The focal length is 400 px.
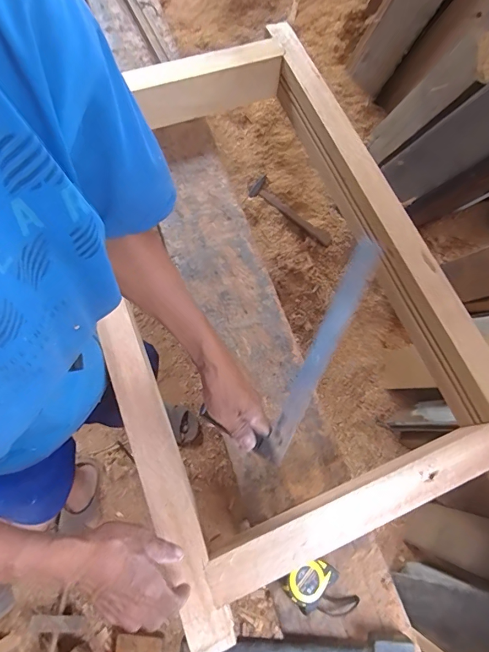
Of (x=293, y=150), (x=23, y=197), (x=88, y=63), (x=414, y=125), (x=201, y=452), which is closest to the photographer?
(x=88, y=63)

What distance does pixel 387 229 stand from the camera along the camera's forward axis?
704 millimetres

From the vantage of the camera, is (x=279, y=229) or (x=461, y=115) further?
(x=279, y=229)

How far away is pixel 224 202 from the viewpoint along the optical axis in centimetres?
81.6

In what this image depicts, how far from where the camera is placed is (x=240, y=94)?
2.752 ft

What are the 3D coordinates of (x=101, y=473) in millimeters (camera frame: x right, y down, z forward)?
(-431, 444, 1188)

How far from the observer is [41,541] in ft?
1.293

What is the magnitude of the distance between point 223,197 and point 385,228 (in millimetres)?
330

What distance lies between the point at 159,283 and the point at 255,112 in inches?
34.07

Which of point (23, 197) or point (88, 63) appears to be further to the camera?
point (23, 197)

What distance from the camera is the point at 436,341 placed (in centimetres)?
68.4

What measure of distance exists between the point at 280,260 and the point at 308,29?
637 millimetres

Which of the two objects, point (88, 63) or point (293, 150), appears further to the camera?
point (293, 150)

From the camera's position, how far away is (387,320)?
1140 mm

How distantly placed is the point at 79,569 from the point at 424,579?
872 millimetres

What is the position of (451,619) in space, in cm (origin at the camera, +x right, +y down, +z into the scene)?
(44.5, 63.0, 84.8)

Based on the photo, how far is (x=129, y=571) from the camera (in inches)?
16.35

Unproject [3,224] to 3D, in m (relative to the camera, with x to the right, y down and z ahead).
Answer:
(-0.165, -0.069, 0.270)

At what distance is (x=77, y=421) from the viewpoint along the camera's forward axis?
1.869ft

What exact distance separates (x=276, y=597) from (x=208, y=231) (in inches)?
25.29

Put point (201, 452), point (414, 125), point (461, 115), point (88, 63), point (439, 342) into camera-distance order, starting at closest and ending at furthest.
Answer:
1. point (88, 63)
2. point (439, 342)
3. point (461, 115)
4. point (414, 125)
5. point (201, 452)

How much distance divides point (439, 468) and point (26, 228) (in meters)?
0.592

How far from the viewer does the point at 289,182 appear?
1.153 metres
